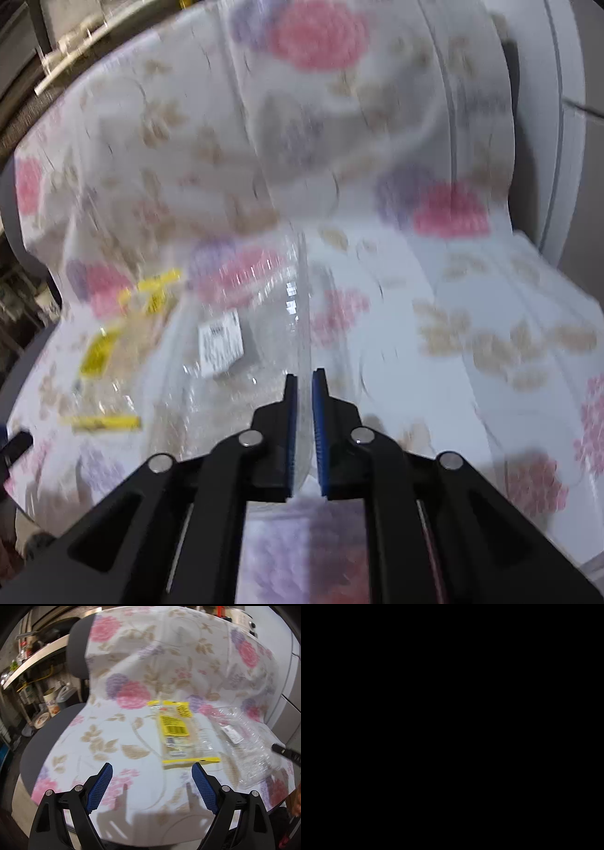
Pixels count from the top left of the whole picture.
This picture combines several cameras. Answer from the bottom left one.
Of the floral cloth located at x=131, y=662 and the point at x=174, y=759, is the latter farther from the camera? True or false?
false
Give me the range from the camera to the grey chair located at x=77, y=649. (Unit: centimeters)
About 24.7 centimeters.
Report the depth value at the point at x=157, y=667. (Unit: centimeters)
Looks like 28.5 centimeters.
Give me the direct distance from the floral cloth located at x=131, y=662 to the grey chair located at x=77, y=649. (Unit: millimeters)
Just about 210 millimeters.
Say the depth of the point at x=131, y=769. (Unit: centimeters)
Around 17.6 centimeters.
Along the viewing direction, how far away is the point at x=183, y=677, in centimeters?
That's 30.6 centimeters.
